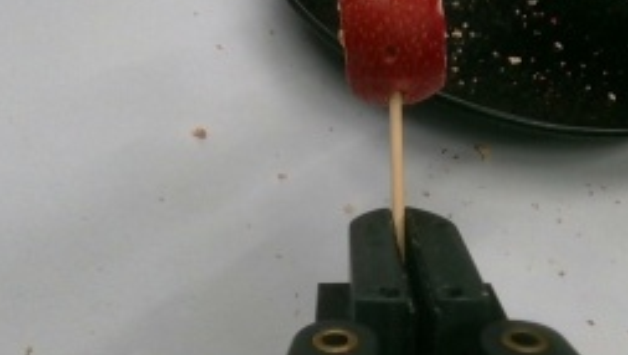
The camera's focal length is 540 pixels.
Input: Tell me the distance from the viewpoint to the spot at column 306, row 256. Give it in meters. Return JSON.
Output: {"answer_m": 0.154}
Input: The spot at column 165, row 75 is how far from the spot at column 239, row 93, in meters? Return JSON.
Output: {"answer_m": 0.028}
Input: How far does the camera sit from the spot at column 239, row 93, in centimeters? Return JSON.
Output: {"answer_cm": 19.8}
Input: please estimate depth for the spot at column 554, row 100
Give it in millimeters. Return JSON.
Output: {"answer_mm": 188}
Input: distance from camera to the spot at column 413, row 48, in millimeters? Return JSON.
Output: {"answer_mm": 87}
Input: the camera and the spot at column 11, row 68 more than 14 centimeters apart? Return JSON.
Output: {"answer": true}
